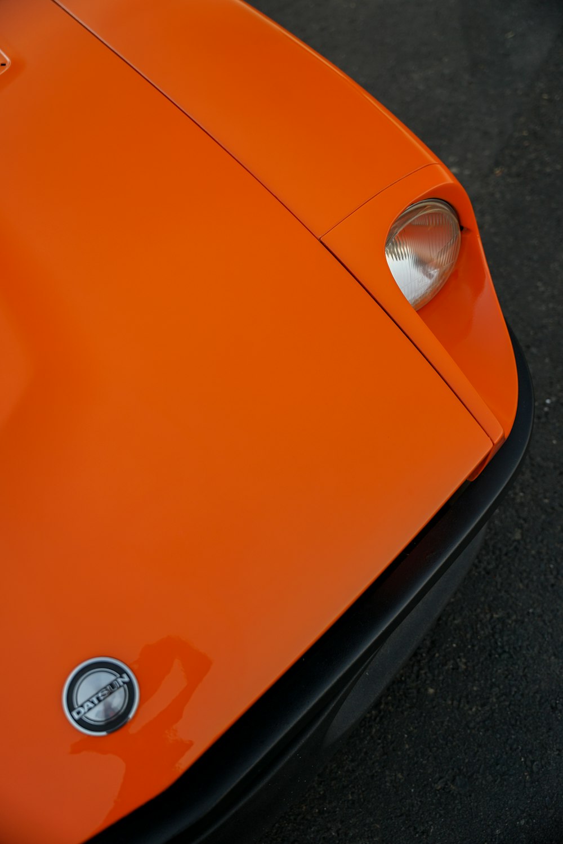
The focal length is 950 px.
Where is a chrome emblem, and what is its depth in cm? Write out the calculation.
Pixel: (101, 695)
Endpoints: (77, 729), (123, 663)
Apparent size = √((123 - 77)² + (729 - 663)²) = 80 px
Actual size ≈ 9.1 cm
Depth = focal length × actual size / apparent size = 950 × 9.1 / 80 = 108.1 cm
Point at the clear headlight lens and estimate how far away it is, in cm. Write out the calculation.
Pixel: (423, 249)
Endpoints: (412, 306), (434, 199)
Apparent size = √((434 - 412)² + (306 - 199)²) = 109 px
Actual size ≈ 15.5 cm
Depth = focal length × actual size / apparent size = 950 × 15.5 / 109 = 135.1 cm
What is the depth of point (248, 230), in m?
1.25
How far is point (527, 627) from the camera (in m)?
1.63
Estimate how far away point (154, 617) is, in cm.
109.7
